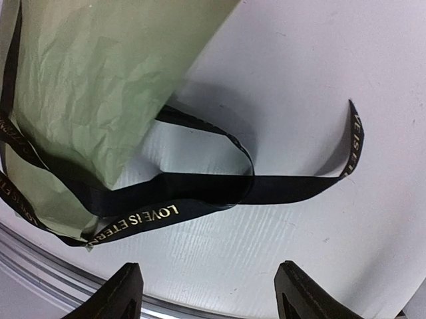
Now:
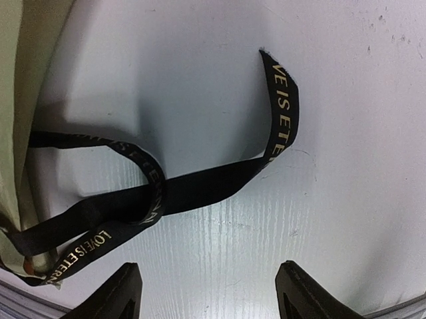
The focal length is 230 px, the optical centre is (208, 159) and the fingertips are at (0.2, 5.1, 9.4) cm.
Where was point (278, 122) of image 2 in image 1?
[351, 157]
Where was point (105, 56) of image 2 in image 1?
[232, 56]
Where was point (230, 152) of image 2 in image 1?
[308, 168]
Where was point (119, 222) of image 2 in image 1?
[197, 202]
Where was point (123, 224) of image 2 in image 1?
[201, 203]
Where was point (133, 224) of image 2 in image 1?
[211, 206]
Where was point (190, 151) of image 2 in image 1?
[278, 159]
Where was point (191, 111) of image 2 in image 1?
[289, 128]
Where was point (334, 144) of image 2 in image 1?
[372, 182]
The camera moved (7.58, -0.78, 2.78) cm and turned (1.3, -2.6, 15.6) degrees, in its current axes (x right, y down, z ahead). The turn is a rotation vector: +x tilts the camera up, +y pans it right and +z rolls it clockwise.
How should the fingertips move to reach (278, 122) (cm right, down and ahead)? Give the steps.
Match in image 1: (351, 157)
Lens distortion: too large to triangulate
Estimated depth ≈ 12.3 cm
Right of the camera ≈ 3.9 cm
Down from the camera ≈ -2.1 cm
From the fingertips = (right, down, depth) − fingertips = (3.9, -2.1, 12.3) − (0.2, 5.1, 9.4) = (3.7, -7.2, 2.9) cm
Is that point where the fingertips would close? no
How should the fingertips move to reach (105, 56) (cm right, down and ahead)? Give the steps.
Match in image 1: (232, 56)
Lens distortion: too large to triangulate
Estimated depth ≈ 14.0 cm
Right of the camera ≈ -7.3 cm
Down from the camera ≈ -7.3 cm
From the fingertips = (right, down, depth) − fingertips = (-7.3, -7.3, 14.0) − (0.2, 5.1, 9.4) = (-7.5, -12.4, 4.6) cm
Is that point where the fingertips would close? no
